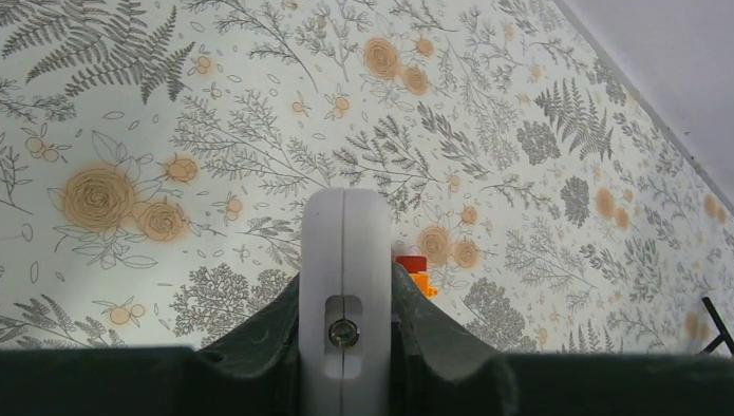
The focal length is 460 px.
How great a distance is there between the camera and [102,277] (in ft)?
0.953

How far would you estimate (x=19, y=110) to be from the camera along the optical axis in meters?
0.277

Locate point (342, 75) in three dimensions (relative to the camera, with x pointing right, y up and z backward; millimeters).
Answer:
(-21, 116, -400)

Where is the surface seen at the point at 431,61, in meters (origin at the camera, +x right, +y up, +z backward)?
(0.064, 0.146, -0.456)

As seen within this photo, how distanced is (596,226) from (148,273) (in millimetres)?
510

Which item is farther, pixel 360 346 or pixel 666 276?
pixel 666 276

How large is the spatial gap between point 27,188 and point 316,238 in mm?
276

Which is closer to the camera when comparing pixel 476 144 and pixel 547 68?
pixel 476 144

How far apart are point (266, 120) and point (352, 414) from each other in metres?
0.306

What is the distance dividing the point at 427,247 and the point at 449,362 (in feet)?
1.162

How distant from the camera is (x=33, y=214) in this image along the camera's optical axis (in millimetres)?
275

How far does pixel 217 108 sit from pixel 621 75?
1.857ft

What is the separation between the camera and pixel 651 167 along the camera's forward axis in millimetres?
651

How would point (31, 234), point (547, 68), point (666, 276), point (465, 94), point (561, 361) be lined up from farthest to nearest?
point (666, 276), point (547, 68), point (465, 94), point (31, 234), point (561, 361)

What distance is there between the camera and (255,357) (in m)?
0.078

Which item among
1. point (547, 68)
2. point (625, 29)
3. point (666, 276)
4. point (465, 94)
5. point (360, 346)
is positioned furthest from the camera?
point (666, 276)

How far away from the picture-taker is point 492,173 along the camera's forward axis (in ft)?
1.583

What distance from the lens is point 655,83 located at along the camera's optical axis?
659 millimetres

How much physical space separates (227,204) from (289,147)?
6.9cm

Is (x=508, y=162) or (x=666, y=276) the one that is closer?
(x=508, y=162)

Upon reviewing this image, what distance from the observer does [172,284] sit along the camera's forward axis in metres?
0.311

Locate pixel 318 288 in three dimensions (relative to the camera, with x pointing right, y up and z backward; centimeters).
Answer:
(-0.9, -1.5, -8.4)

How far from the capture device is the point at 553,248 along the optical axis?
1.710 ft
